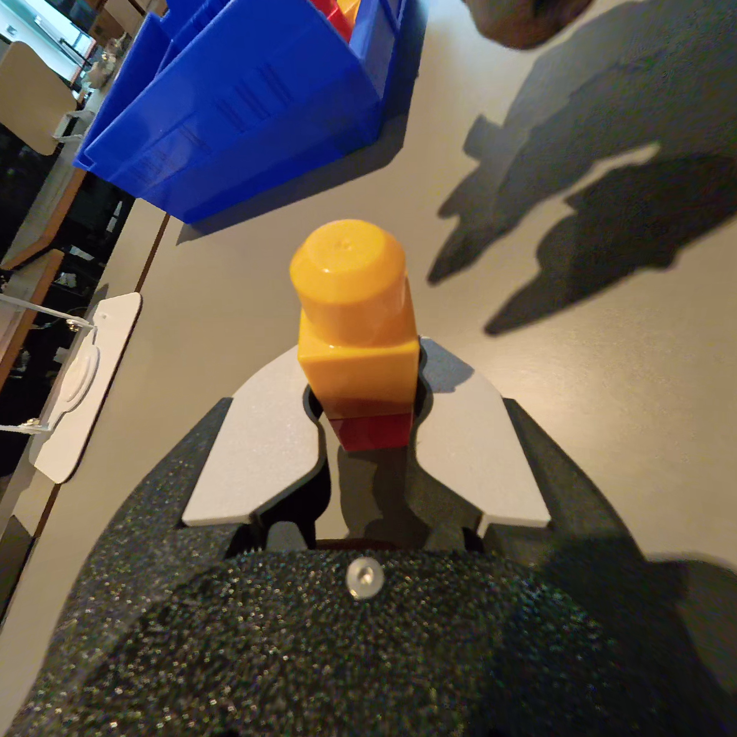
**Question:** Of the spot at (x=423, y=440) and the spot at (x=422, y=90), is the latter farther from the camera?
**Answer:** yes

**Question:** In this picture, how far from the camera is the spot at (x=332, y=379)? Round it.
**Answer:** I'd say 9 centimetres.

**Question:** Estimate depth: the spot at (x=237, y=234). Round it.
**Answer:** The depth is 30 centimetres.

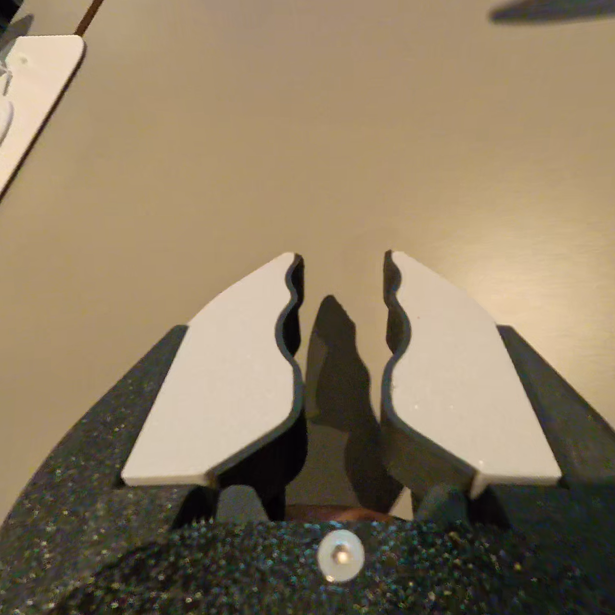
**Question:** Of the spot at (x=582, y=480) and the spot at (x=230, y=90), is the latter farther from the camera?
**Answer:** yes

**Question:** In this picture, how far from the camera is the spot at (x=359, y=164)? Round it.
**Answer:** I'd say 18 centimetres.

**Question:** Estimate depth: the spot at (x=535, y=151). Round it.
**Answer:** The depth is 14 centimetres.

